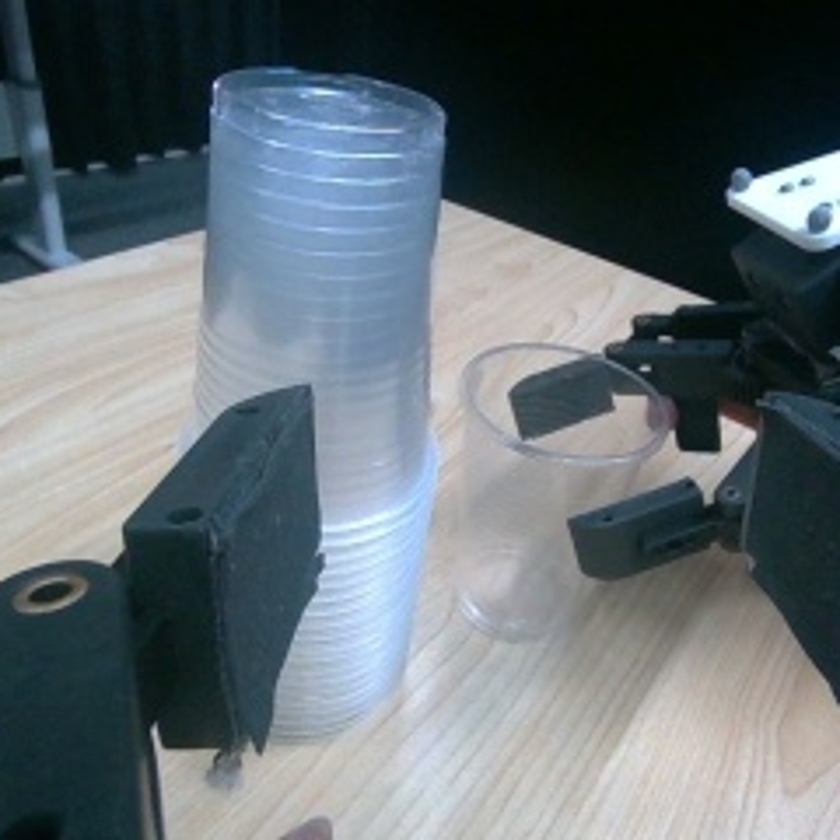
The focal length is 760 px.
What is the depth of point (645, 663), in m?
0.283
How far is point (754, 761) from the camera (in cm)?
25.5
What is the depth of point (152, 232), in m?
1.965
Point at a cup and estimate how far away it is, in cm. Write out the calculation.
Position in the image: (565, 414)
Opposite edges: (558, 623), (568, 346)
Apparent size = √((568 − 558)² + (623 − 346)²) = 277 px
Real size ≈ 10.1 cm
Distance from the camera = focal length × real size / apparent size = 760 × 10.1 / 277 = 27.7 cm
